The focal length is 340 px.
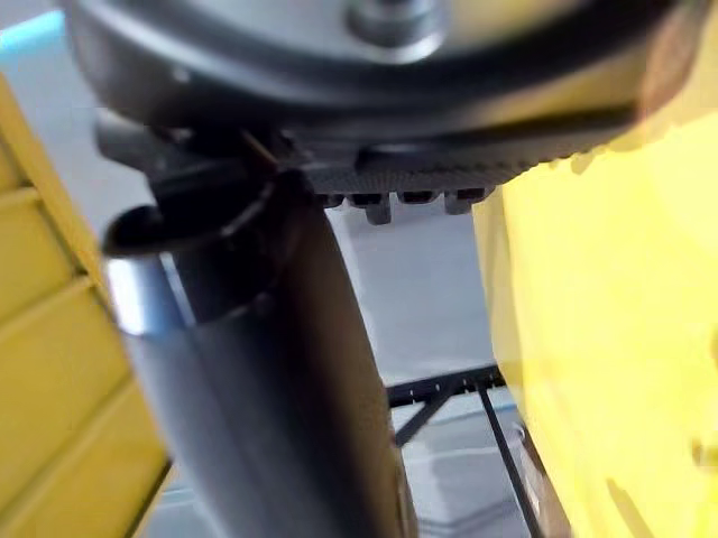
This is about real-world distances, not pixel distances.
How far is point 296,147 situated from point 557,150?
0.181ft

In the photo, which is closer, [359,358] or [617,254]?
[359,358]

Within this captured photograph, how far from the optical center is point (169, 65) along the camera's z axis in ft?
0.158

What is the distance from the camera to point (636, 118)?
0.067 metres

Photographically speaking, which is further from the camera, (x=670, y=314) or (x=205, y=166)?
(x=670, y=314)

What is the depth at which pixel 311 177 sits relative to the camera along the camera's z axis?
0.071 m

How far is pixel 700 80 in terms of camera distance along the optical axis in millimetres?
116

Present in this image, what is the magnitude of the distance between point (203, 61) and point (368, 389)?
0.062 meters

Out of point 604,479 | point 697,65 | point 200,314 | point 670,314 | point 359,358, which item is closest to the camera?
point 200,314

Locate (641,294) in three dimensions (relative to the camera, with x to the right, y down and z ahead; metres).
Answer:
(0.143, 0.008, 0.176)

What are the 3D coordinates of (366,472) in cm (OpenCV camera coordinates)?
(0.0, 3.7, 6.4)

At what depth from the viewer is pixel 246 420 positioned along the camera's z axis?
4.8 cm

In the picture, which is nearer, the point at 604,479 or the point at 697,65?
the point at 697,65

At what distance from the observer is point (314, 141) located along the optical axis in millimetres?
60

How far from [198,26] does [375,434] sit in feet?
0.242

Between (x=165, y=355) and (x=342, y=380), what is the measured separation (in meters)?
0.028

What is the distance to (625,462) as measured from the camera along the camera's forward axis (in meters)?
0.228

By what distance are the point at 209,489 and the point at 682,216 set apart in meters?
0.187

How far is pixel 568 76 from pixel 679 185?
0.412 ft

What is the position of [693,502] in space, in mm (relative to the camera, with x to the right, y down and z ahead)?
(161, 111, 162)

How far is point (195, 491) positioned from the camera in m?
0.052

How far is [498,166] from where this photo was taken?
0.246 feet

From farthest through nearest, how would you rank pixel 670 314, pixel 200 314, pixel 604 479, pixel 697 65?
pixel 604 479 → pixel 670 314 → pixel 697 65 → pixel 200 314
